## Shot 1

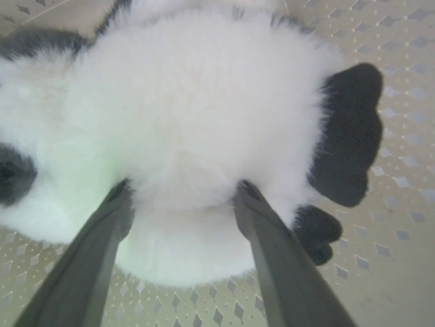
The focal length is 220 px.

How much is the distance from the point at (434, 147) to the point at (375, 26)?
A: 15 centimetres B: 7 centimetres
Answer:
B
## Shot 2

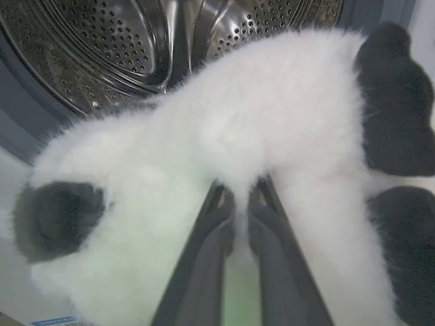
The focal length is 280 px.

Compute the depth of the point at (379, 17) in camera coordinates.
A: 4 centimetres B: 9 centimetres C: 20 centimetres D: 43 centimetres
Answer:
C
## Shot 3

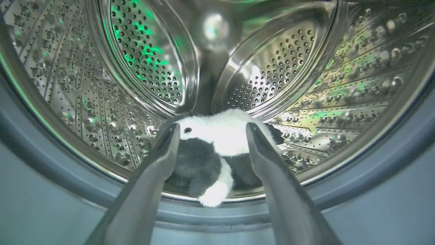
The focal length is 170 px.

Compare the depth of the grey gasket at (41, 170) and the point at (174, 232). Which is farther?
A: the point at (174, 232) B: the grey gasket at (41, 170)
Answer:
A
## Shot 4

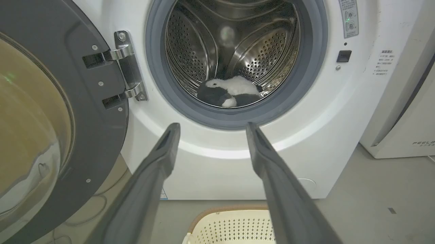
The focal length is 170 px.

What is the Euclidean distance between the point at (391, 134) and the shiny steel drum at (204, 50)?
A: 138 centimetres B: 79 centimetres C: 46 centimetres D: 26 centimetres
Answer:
B
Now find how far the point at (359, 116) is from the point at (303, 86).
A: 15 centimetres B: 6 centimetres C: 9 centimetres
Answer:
A
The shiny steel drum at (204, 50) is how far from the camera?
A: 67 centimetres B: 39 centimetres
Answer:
A
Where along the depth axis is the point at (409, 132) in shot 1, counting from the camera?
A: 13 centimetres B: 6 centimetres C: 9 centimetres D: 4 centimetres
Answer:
A
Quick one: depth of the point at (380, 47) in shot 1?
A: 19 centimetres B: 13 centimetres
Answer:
B
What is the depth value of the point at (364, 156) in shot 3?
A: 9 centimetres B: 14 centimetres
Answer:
B
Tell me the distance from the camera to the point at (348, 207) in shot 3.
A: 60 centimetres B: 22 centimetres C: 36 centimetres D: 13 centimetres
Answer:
D
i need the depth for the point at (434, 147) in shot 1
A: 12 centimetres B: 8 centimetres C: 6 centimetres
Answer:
A
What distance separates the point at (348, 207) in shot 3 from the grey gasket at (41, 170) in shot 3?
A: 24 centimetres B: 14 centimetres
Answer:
A
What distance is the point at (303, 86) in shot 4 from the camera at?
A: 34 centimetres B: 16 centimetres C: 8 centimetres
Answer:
A
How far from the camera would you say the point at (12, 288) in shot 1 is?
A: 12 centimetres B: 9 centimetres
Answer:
A
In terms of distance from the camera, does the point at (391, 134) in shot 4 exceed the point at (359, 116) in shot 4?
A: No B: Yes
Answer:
B
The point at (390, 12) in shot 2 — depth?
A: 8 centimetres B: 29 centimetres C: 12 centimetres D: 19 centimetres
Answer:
D
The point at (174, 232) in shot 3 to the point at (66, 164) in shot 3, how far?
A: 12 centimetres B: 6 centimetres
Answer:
A
